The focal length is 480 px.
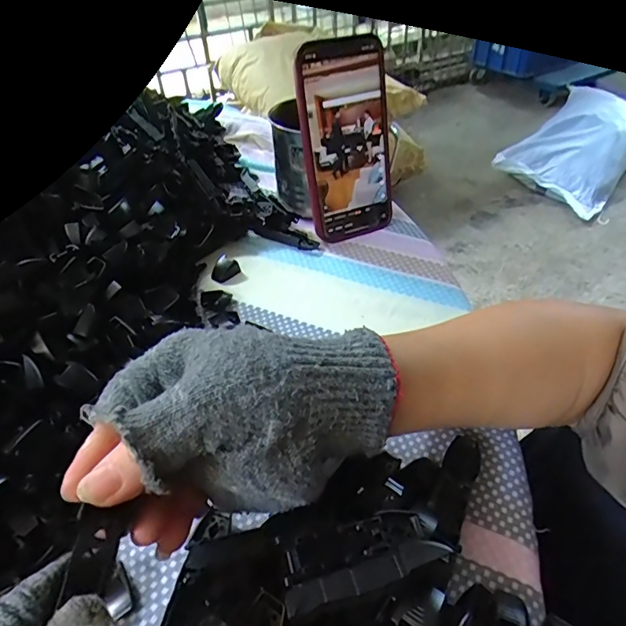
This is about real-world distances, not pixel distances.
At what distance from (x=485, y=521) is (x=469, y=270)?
1556 mm

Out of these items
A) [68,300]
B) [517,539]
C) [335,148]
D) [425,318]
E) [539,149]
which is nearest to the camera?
[517,539]

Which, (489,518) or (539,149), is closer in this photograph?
(489,518)

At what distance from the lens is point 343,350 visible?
214 mm

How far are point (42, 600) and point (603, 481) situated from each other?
287mm

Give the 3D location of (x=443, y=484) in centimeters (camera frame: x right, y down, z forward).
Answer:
(7.1, 9.3, 26.0)

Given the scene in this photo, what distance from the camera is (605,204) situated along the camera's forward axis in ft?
6.299

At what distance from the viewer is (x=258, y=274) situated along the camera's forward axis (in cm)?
41.2

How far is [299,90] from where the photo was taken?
0.385 metres

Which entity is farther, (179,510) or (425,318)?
(425,318)

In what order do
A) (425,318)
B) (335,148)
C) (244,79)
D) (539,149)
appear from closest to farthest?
(425,318)
(335,148)
(244,79)
(539,149)

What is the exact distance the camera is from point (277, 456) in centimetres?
19.4

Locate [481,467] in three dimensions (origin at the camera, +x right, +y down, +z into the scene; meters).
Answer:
(0.097, 0.089, 0.276)

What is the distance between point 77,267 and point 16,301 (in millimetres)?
47

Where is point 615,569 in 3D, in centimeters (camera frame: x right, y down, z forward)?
(19.0, 16.1, 30.2)

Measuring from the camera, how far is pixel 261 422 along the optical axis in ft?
0.609

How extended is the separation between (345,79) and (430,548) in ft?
1.120

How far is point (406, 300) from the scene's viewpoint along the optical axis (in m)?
0.381

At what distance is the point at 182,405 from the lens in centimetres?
18.0

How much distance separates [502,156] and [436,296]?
211.6 cm

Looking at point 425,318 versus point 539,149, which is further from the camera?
point 539,149

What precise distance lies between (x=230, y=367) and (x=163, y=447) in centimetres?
3.8

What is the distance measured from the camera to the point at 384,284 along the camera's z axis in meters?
0.395
